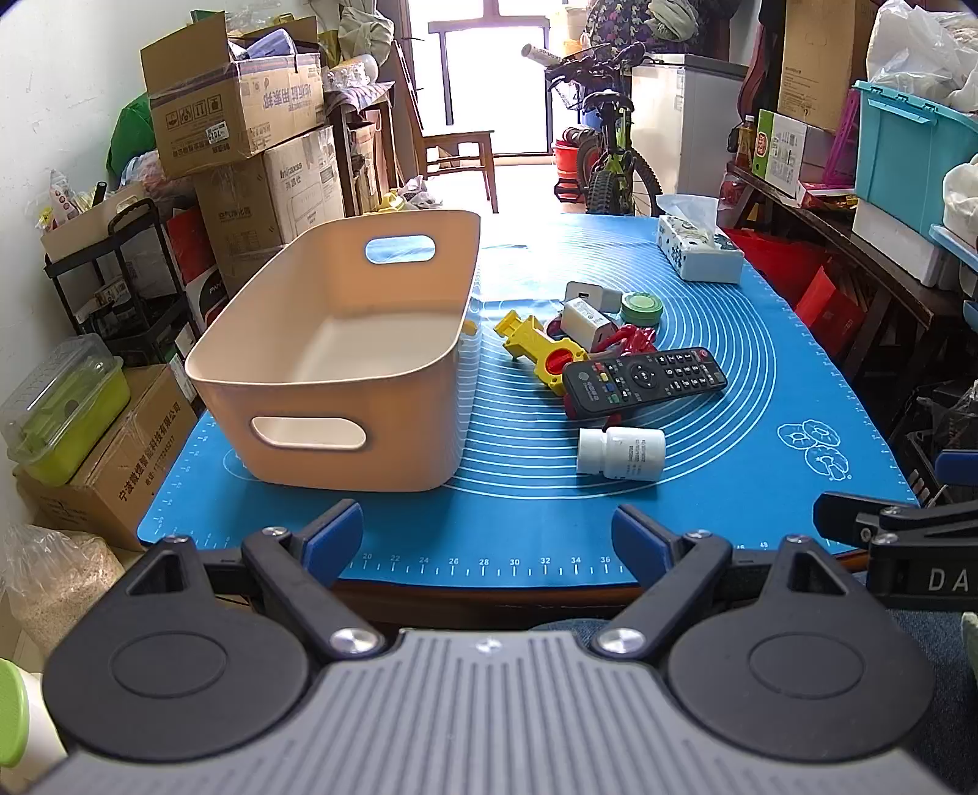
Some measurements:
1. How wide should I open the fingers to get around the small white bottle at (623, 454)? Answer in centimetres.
3.5
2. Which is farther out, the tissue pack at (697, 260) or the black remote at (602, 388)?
tissue pack
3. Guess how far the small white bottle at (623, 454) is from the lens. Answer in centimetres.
30.0
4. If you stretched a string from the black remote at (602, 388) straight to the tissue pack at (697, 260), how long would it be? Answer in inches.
12.3
